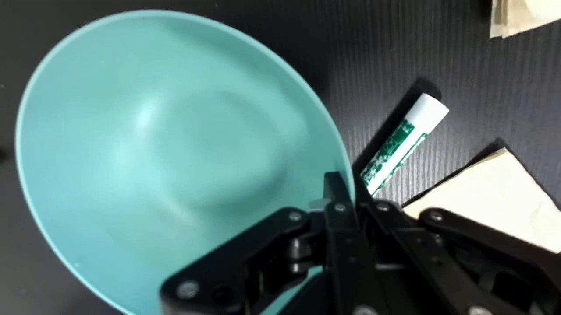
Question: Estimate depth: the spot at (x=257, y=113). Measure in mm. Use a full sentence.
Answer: The camera is separated from the spot at (x=257, y=113) by 202 mm.

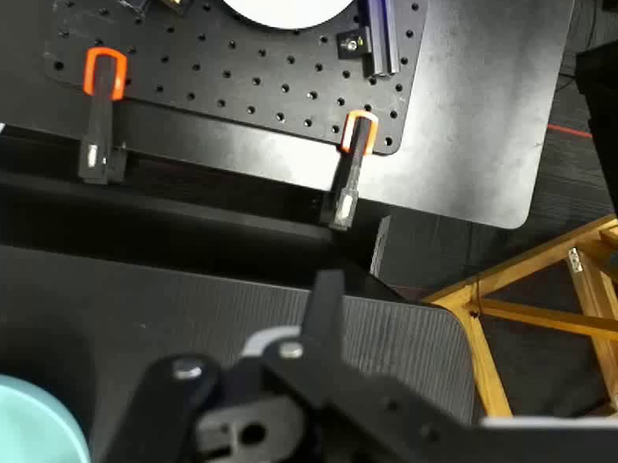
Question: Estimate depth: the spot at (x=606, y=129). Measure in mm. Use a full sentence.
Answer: The camera is separated from the spot at (x=606, y=129) by 1159 mm.

